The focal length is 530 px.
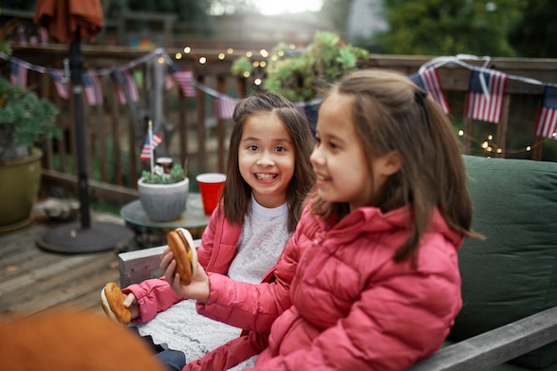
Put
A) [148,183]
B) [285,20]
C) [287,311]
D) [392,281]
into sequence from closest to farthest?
[392,281] → [287,311] → [148,183] → [285,20]

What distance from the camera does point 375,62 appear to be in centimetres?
331

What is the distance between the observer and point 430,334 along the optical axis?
3.40 ft

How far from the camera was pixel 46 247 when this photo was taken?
3.80 m

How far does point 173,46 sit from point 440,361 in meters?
11.2

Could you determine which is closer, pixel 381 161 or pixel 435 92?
pixel 381 161

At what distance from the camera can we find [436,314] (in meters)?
1.04

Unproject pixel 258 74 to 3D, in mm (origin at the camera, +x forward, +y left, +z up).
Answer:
(3678, 137, 765)

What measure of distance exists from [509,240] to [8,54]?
4745mm

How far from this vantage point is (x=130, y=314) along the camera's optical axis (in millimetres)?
1571

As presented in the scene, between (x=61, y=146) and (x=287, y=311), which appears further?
(x=61, y=146)

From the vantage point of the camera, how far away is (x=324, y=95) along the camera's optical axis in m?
1.23

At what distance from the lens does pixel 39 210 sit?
15.1ft

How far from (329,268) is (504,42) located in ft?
25.7

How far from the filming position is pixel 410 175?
1077 mm

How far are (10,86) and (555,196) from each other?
12.5ft

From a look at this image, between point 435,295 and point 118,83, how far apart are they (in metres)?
3.95

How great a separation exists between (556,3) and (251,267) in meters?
6.87

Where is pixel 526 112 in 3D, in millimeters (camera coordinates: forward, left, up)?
(2887, -1336, 394)

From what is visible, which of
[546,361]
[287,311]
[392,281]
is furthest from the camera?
[546,361]

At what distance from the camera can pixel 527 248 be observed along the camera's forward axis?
1534mm

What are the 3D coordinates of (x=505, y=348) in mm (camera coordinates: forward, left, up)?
(1249, -527, -379)

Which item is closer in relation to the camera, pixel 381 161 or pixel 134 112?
pixel 381 161
